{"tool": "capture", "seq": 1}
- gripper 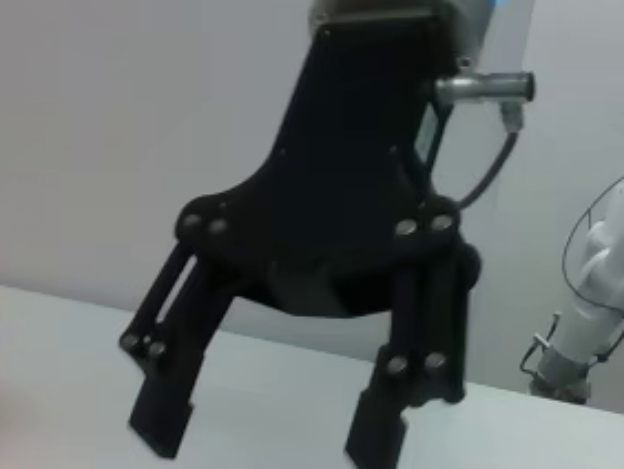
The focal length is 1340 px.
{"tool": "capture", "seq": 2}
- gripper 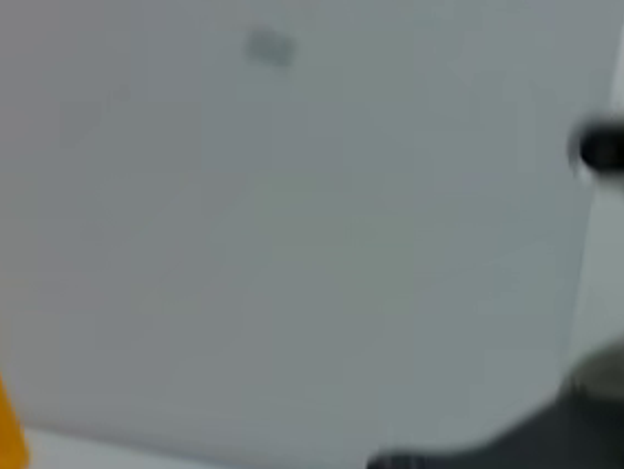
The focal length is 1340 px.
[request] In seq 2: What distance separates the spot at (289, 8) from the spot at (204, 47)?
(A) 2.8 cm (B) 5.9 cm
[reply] B
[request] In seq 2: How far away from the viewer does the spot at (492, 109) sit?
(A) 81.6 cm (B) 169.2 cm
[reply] A
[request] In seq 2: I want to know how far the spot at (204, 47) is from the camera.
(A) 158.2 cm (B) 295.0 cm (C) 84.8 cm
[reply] C
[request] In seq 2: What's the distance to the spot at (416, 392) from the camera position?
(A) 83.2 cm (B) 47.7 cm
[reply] A
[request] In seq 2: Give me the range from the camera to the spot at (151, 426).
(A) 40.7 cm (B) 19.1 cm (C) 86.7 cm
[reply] C
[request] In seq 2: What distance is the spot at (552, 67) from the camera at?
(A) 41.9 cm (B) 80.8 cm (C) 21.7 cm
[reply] B
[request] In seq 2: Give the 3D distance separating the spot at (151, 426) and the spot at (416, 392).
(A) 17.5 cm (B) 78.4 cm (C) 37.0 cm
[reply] A
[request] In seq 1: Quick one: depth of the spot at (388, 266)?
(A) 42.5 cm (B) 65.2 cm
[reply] A
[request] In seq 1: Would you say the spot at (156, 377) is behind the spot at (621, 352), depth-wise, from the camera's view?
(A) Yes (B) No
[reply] B
